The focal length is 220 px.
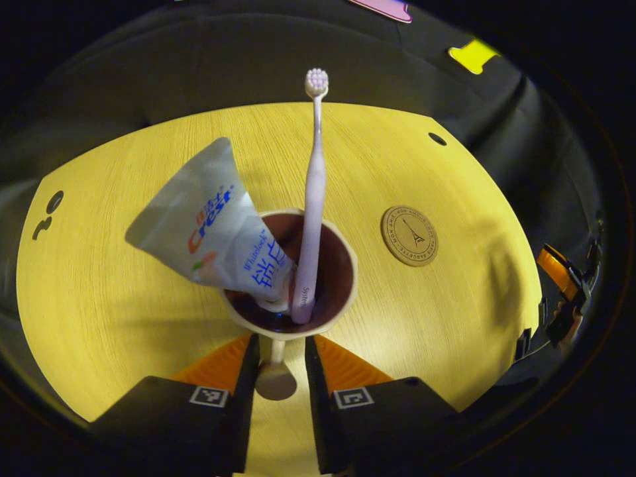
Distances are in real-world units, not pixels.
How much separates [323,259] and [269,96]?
37.4cm

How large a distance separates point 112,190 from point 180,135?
0.15m

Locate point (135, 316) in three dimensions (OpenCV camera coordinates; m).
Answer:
(-0.180, 0.090, 0.141)

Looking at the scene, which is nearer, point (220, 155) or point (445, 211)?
point (220, 155)

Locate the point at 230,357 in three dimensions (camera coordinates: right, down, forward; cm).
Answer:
(-4.6, 7.6, 9.4)

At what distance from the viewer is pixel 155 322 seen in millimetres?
147

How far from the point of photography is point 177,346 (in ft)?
0.47

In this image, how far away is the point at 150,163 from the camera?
0.722ft

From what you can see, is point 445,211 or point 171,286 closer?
point 171,286

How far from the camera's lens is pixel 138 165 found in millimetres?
214

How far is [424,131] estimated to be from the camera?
434 mm

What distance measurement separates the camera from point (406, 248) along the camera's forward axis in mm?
250

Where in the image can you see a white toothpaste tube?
[209, 228]

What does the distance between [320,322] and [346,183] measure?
220 mm

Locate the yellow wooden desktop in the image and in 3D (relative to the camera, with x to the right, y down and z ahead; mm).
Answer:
[126,291], at (-197, 64, 148)

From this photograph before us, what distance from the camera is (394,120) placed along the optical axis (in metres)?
0.41

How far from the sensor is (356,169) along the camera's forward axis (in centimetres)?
29.2

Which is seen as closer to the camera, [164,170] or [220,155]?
[220,155]

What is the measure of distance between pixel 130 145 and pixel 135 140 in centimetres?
1.4
